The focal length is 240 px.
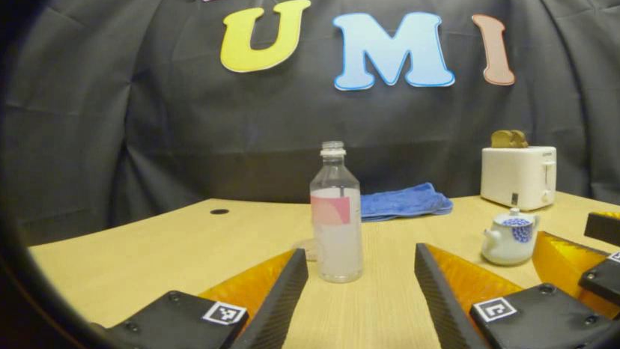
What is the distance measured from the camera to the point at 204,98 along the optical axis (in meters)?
0.772

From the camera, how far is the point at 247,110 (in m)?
0.748

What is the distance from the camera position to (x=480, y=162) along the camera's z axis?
59.9cm

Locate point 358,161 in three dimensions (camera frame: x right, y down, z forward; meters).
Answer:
(0.141, -0.043, 0.692)

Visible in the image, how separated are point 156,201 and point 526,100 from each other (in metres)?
1.489

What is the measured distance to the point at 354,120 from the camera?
67.1cm

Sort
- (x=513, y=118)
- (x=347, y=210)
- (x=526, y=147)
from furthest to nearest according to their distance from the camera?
(x=513, y=118) → (x=526, y=147) → (x=347, y=210)

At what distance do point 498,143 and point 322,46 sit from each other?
63.4 centimetres

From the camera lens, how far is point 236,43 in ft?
2.377

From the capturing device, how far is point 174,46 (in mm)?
772

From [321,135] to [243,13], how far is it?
0.650 metres

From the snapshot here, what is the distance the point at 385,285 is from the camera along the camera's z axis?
10.92 inches

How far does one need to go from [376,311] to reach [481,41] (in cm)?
91.2

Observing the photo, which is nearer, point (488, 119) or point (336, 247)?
point (336, 247)

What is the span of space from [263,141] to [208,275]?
51.8 cm

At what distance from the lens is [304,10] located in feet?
2.139

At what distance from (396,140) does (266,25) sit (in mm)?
647

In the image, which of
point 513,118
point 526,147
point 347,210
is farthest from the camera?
point 513,118

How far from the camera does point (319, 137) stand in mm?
705

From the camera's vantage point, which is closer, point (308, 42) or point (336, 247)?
point (336, 247)

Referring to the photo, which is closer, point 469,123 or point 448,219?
point 448,219

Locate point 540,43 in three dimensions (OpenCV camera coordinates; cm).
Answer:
(88.4, -56.2, 45.8)

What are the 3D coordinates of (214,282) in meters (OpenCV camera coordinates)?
(-0.152, 0.189, 0.311)
